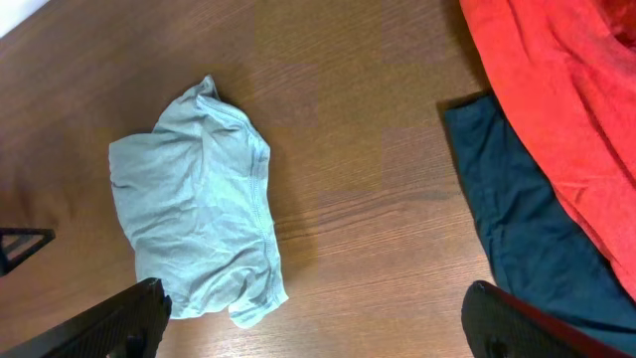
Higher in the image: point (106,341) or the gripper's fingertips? The gripper's fingertips
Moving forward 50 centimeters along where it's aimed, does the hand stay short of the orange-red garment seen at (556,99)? No
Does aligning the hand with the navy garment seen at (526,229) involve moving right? Yes
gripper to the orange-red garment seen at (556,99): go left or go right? Right
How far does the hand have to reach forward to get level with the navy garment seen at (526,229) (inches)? ~7.3 inches
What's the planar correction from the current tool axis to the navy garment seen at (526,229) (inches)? Right: 7.8 inches and down: 3.9 inches
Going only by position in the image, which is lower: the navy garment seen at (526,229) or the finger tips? The finger tips
